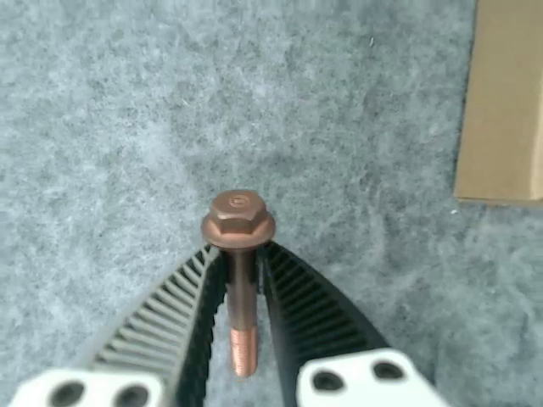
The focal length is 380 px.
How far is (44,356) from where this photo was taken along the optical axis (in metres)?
0.139

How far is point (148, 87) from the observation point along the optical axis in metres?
0.137

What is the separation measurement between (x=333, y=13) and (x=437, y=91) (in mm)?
47

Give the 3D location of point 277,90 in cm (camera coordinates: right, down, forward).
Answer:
(0.3, -4.2, 13.9)

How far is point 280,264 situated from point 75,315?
0.263 ft

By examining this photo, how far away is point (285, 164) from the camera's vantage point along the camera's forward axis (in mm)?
139

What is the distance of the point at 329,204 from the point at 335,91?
0.041 m

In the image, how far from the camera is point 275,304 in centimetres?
9.9

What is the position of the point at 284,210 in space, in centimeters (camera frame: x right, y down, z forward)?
(0.5, 0.2, 14.0)

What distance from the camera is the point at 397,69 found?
0.459ft

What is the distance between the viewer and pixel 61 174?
0.447ft

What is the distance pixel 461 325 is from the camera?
0.141 meters

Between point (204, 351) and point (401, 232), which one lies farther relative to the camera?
point (401, 232)

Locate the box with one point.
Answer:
(505, 102)

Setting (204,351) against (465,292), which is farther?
(465,292)

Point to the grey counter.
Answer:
(128,102)

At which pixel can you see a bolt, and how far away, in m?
(239, 280), 0.119 m

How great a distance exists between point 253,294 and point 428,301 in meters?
0.066

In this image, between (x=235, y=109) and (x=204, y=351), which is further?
(x=235, y=109)

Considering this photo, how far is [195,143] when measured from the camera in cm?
13.9
